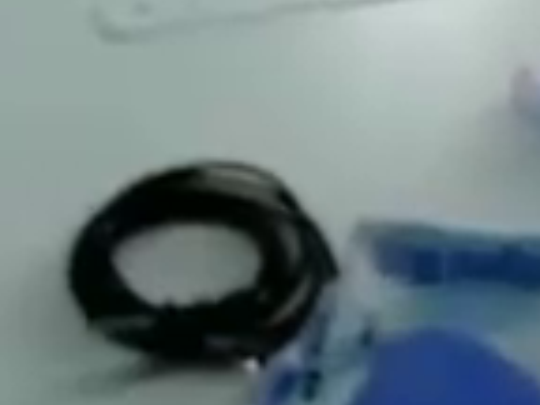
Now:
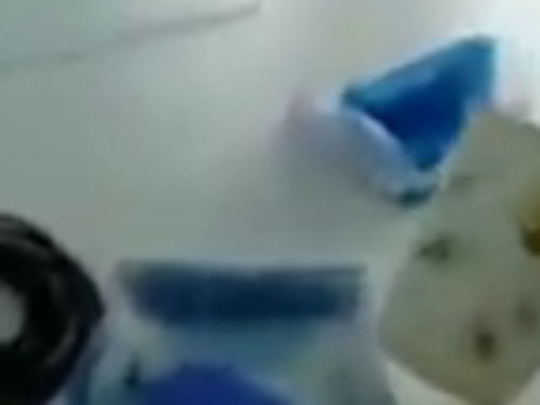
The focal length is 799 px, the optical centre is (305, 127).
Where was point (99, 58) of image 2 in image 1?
[321, 18]
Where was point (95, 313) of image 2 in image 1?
[328, 268]
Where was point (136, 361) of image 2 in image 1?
[371, 319]
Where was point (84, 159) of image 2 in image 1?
[311, 115]
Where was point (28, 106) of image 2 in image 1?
[251, 60]
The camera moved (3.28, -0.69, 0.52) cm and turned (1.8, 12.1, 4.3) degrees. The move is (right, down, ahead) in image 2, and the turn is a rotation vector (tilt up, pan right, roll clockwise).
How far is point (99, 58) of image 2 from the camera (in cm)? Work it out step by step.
Same point in image 1: (321, 18)
Lens distortion: too large to triangulate
Depth by eye ≈ 53.9 cm
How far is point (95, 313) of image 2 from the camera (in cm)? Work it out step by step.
Same point in image 1: (328, 268)
Lens distortion: too large to triangulate
Depth by eye ≈ 31.1 cm
